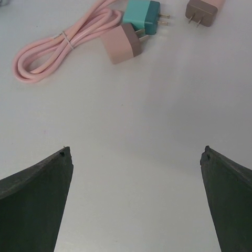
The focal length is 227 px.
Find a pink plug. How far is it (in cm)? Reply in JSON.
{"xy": [122, 45], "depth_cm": 29.5}
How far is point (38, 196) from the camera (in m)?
0.097
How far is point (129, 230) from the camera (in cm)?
25.5
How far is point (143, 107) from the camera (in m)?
0.296
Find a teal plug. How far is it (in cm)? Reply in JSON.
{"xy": [142, 15], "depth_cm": 30.7}
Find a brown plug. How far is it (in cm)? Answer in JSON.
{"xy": [203, 10], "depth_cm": 30.4}
